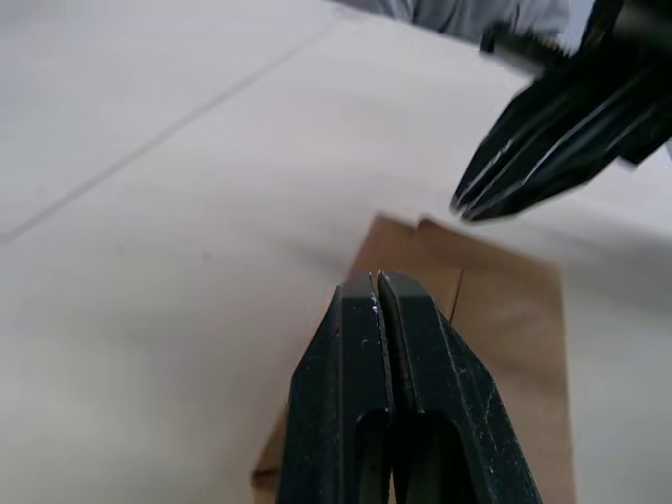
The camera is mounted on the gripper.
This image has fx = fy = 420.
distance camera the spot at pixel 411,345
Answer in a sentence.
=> The estimated depth of the spot at pixel 411,345 from the camera is 2.5 inches.
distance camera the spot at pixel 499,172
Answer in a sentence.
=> The estimated depth of the spot at pixel 499,172 from the camera is 4.4 inches.
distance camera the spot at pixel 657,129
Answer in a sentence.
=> The estimated depth of the spot at pixel 657,129 from the camera is 4.3 inches.
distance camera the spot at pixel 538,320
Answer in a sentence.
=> The estimated depth of the spot at pixel 538,320 from the camera is 4.9 inches.
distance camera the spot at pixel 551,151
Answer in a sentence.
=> The estimated depth of the spot at pixel 551,151 from the camera is 4.4 inches.
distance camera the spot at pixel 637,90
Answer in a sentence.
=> The estimated depth of the spot at pixel 637,90 from the camera is 4.4 inches.
